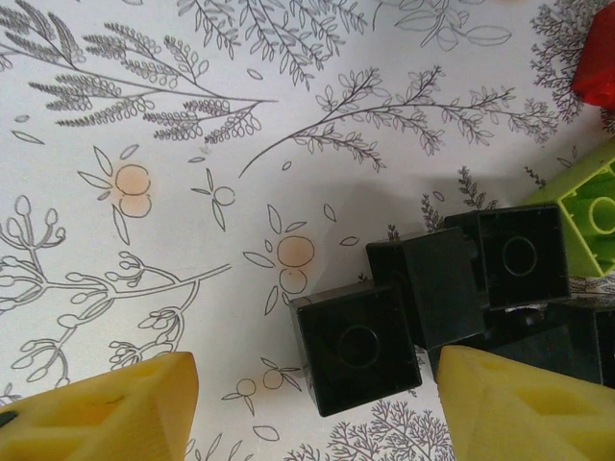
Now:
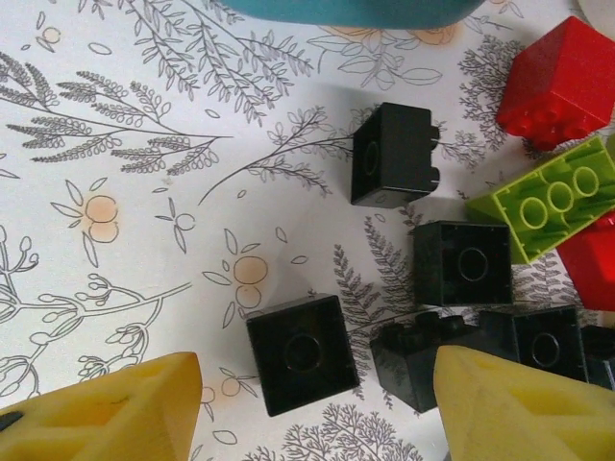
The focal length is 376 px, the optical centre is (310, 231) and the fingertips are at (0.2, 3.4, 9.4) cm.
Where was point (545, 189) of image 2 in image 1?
out of view
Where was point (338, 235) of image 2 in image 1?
[392, 215]
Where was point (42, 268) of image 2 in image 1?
[70, 244]
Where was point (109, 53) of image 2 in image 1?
[140, 3]
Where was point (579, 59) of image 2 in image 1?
out of view
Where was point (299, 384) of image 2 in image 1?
[352, 380]
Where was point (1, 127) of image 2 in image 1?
[24, 85]
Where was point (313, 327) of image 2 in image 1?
[370, 319]
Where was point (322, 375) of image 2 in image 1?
[378, 371]
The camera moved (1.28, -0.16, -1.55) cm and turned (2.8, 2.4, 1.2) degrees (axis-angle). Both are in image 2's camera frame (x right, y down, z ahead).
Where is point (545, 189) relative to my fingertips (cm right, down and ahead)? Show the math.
Same point in image 1: out of view, so can't triangulate
Depth by eye ≈ 15.5 cm
Right of the camera = (x - centre x) * depth / focal length = (545 - 310) * 15.5 / 376 = 9.7 cm
Down from the camera = (y - centre y) * depth / focal length = (189 - 231) * 15.5 / 376 = -1.7 cm
From the fingertips = (right, down, depth) - fingertips = (9.7, -1.7, 15.5) - (0.2, 3.4, 9.4) = (9.5, -5.1, 6.1) cm
Between the fingers? no
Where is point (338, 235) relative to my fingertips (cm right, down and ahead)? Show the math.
Same point in image 1: (392, 215)
Lens distortion: small
Corrected for the turn = (392, 215) rotated by (-2.8, -2.4, -1.2) degrees = (375, 232)
Disparity in x = 375 - 338 = 37 px
Pixels from centre = 375 - 310 = 65 px
Depth = (focal length * move right - pixels from centre * move ahead) / disparity = (376 * 1.28 - 65 * (-1.55)) / 37 = (481.28 - (-100.75)) / 37 = 582.03 / 37 = 15.7 cm
Right of the camera = (x - centre x) * depth / focal length = (338 - 310) * 15.7 / 376 = 1.2 cm
Down from the camera = (y - centre y) * depth / focal length = (235 - 231) * 15.7 / 376 = 0.2 cm
From the fingertips = (right, down, depth) - fingertips = (1.2, 0.2, 15.7) - (0.2, 3.4, 9.4) = (1.0, -3.2, 6.3) cm
Between the fingers? no
